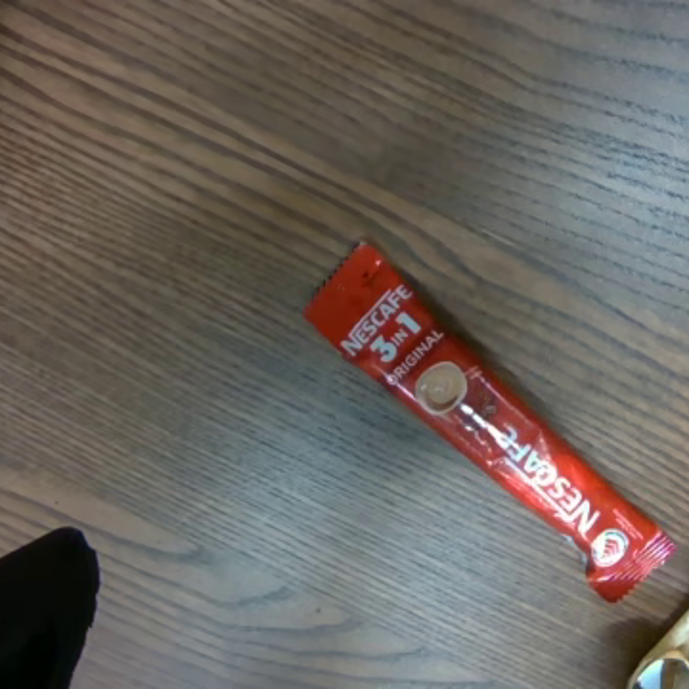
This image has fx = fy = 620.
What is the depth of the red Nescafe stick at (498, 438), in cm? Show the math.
Real size ≈ 15.6 cm
Endpoints: (331, 274), (642, 580)
Size in the image = √((642 - 331)² + (580 - 274)²) = 436 px
Distance from the camera = focal length × real size / size in the image = 620 × 15.6 / 436 = 22.2 cm
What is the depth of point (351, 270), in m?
0.209
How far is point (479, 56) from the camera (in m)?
0.191
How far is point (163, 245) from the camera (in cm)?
21.7
